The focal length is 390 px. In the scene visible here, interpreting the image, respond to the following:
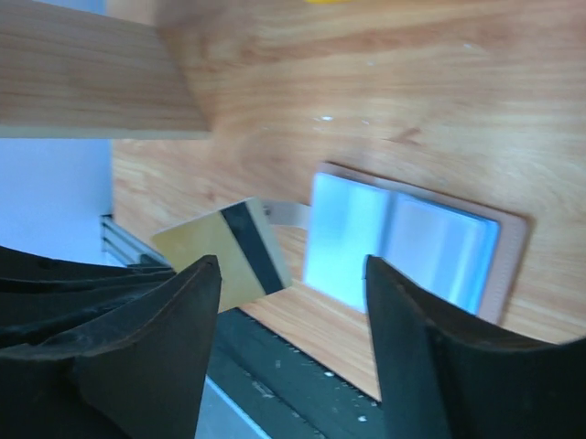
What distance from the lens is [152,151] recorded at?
22.24 inches

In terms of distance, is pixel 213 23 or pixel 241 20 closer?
pixel 241 20

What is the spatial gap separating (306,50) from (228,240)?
0.661 ft

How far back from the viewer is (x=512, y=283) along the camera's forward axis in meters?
0.22

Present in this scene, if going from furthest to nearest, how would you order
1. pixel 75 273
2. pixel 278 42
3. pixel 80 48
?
pixel 80 48
pixel 278 42
pixel 75 273

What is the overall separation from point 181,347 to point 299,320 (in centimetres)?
27.6

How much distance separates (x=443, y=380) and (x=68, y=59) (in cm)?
45.3

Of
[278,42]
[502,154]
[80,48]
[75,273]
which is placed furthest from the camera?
[80,48]

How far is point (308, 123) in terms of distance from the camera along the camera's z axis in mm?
327

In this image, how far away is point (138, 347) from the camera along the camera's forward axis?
0.239 feet

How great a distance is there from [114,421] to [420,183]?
0.757 feet

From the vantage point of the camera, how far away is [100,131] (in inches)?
14.38

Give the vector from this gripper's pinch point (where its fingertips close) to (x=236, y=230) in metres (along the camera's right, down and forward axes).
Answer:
(-0.020, -0.012, 0.037)

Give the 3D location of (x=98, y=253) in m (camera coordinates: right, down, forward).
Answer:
(-0.393, 0.069, 0.789)

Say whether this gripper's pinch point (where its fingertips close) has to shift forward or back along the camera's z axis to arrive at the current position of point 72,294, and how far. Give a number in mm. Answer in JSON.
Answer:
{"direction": "forward", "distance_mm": 39}

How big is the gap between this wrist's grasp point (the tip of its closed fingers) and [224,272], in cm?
5.7

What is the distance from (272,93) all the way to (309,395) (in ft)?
0.92

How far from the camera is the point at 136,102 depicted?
1.340 ft

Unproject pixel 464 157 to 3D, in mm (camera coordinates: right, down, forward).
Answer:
(103, -37, 234)

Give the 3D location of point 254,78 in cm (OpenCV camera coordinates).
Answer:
(-3.7, -13.5, 37.3)

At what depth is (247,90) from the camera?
1.257 feet

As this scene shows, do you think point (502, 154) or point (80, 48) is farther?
point (80, 48)

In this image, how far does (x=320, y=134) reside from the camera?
1.047 ft

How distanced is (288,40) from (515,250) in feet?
0.79

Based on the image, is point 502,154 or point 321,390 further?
point 321,390

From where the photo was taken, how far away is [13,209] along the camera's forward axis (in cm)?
66.8

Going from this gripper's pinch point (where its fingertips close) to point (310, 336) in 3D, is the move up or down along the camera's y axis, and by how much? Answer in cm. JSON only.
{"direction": "down", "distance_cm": 8.8}
